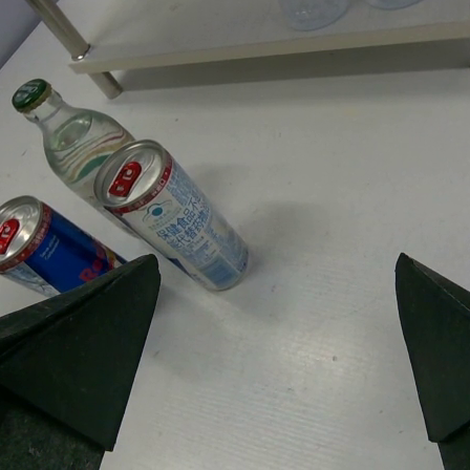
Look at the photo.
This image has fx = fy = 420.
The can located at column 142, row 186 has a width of 4.8 cm.
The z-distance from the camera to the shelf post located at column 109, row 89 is 54.8 cm.
